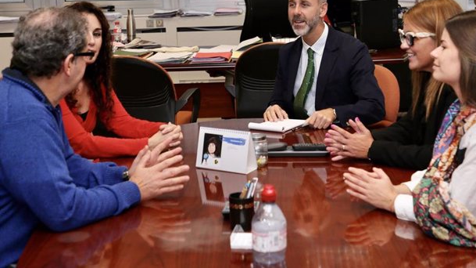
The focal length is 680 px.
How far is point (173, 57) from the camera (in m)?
4.648
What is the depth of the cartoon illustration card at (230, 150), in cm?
223.6
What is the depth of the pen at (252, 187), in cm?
178.4
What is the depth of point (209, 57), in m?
4.613
